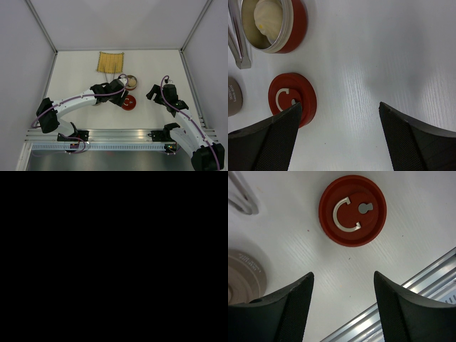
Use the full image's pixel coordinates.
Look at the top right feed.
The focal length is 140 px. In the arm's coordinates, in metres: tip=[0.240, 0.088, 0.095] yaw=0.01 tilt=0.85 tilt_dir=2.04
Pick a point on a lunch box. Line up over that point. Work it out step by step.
Lunch box: pixel (296, 22)
Going straight down, the gripper lands at: (363, 92)
Gap right in the image ≈ -0.103 m
Gap up in the image ≈ 0.114 m
Image right, in the arm's axes = (cos(yaw), sin(yaw)) = (cos(0.01), sin(0.01)) = (1.000, 0.010)
Image up, in the arm's axes = (-sin(yaw), cos(yaw)) = (-0.010, 1.000)
Move = gap right * image right + gap up * image up = -0.103 * (1.000, 0.010) + 0.114 * (-0.010, 1.000) = (-0.104, 0.113) m
New position = tip + move = (0.240, 0.088) + (-0.104, 0.113) = (0.136, 0.201) m
Length of the move = sqrt((-0.104)^2 + 0.113^2) = 0.154 m
Already lined up (within 0.02 m)? 0.154 >= 0.02, so no
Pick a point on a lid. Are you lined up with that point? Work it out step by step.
Lid: pixel (292, 98)
Going straight down, the gripper lands at: (363, 92)
Gap right in the image ≈ -0.139 m
Gap up in the image ≈ -0.019 m
Image right, in the arm's axes = (cos(yaw), sin(yaw)) = (cos(0.01), sin(0.01)) = (1.000, 0.010)
Image up, in the arm's axes = (-sin(yaw), cos(yaw)) = (-0.010, 1.000)
Move = gap right * image right + gap up * image up = -0.139 * (1.000, 0.010) + (-0.019) * (-0.010, 1.000) = (-0.139, -0.020) m
New position = tip + move = (0.240, 0.088) + (-0.139, -0.020) = (0.101, 0.068) m
Length of the move = sqrt((-0.139)^2 + (-0.020)^2) = 0.140 m
Lined up (within 0.02 m)? 0.140 >= 0.02, so no
